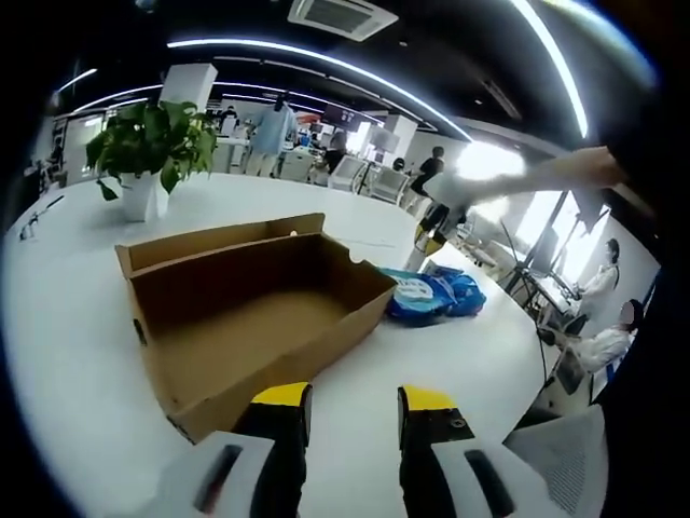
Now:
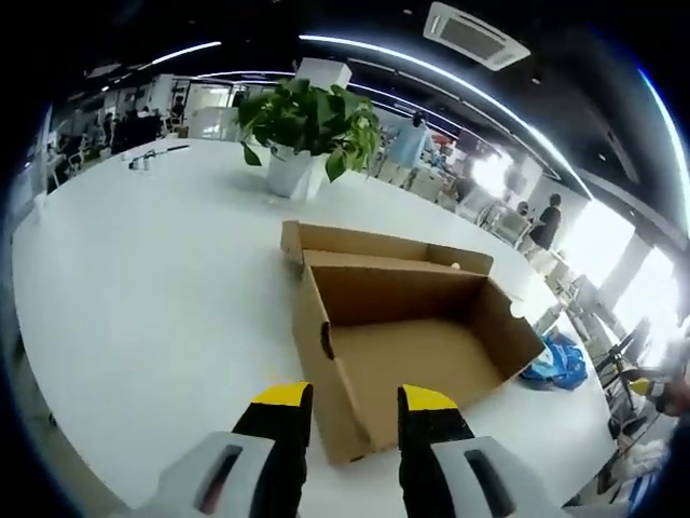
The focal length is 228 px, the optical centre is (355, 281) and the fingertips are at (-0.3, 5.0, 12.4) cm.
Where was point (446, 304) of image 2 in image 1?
[288, 273]
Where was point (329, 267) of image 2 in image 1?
[148, 272]
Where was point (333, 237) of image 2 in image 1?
[168, 246]
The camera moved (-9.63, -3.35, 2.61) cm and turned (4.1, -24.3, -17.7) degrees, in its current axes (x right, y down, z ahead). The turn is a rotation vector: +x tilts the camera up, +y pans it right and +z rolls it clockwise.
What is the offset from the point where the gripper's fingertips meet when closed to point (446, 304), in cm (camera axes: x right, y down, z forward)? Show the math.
Match in image 1: (288, 273)
Lens distortion: too large to triangulate
Depth by eye ≈ 33.4 cm
Right of the camera ≈ 14.2 cm
Down from the camera ≈ 3.6 cm
Offset = (right, down, depth) - fingertips = (14.2, 3.6, 33.4) - (-0.3, 5.0, 12.4) = (14.5, -1.4, 21.0) cm
Would closing now pinch that exact spot? no
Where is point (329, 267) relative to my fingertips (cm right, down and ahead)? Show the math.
Match in image 1: (148, 272)
Lens distortion: too large to triangulate
Depth by eye ≈ 20.6 cm
Right of the camera = (x - centre x) * depth / focal length = (329 - 355) * 20.6 / 228 = -2.3 cm
Down from the camera = (y - centre y) * depth / focal length = (267 - 281) * 20.6 / 228 = -1.3 cm
Offset = (right, down, depth) - fingertips = (-2.3, -1.3, 20.6) - (-0.3, 5.0, 12.4) = (-2.0, -6.3, 8.2) cm
Would closing now pinch that exact spot? no
